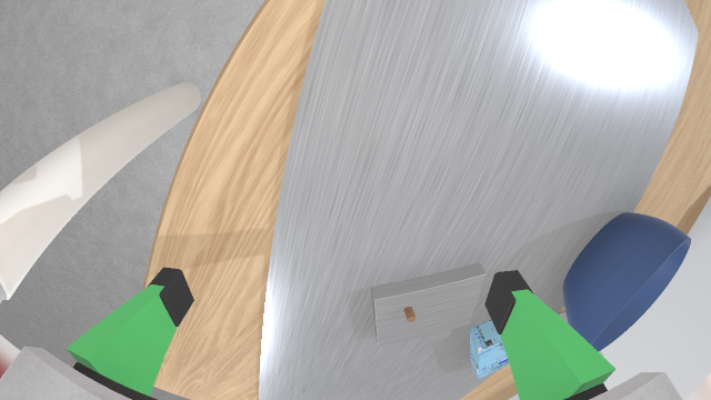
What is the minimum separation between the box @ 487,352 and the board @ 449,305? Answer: roughly 3.0 cm
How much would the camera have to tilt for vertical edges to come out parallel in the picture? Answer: roughly 57 degrees
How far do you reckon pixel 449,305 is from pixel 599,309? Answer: roughly 12.3 cm
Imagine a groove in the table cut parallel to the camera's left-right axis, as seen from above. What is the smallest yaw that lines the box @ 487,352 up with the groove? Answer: roughly 70 degrees
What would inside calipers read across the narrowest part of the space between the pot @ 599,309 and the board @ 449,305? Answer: roughly 9.7 cm
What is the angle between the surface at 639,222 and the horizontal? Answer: roughly 70 degrees
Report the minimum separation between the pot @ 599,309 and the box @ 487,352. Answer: roughly 5.4 cm
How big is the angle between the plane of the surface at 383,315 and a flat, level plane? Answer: roughly 0 degrees
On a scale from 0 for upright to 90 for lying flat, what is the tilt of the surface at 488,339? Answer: roughly 1 degree
